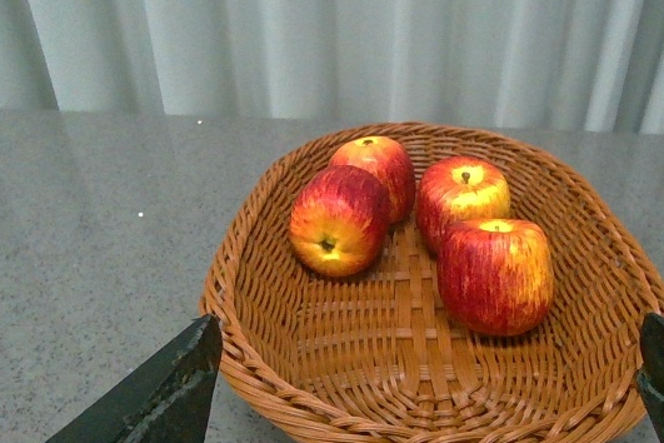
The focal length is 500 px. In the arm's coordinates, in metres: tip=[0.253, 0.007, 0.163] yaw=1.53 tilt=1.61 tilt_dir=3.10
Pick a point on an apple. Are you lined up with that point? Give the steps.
Apple: at (495, 279)
Going straight down, the gripper lands: below the picture
Gap right in the picture ~ 0.055 m
Gap up in the picture ~ 0.136 m
Picture right, in the arm's axes = (cos(yaw), sin(yaw)) = (cos(1.53), sin(1.53)) = (0.041, 0.999)
Picture up, in the arm's axes = (-sin(yaw), cos(yaw)) = (-0.999, 0.041)
Move = gap right * picture right + gap up * picture up = 0.055 * (0.041, 0.999) + 0.136 * (-0.999, 0.041) = (-0.134, 0.061) m
New position = tip + move = (0.253, 0.007) + (-0.134, 0.061) = (0.119, 0.068) m
Distance to move = sqrt((-0.134)**2 + 0.061**2) = 0.147 m
Lined up (within 0.02 m)? 0.147 >= 0.02, so no
